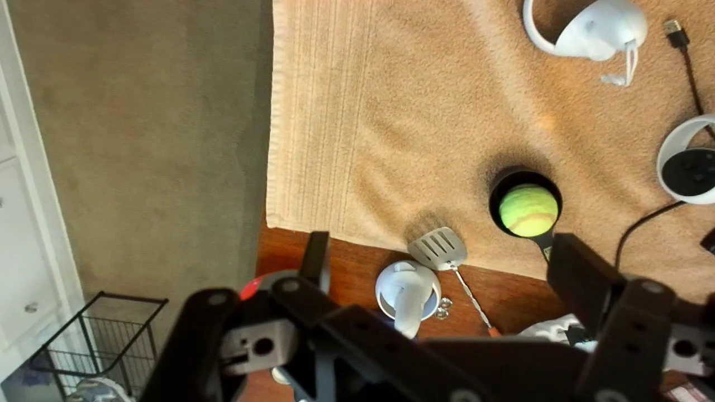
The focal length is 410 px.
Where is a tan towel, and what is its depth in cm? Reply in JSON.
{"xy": [419, 122], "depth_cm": 48.9}
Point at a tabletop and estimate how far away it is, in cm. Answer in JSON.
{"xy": [358, 268], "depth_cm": 59.2}
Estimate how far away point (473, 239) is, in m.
0.547
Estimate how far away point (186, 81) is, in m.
1.282
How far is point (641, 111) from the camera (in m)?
0.453
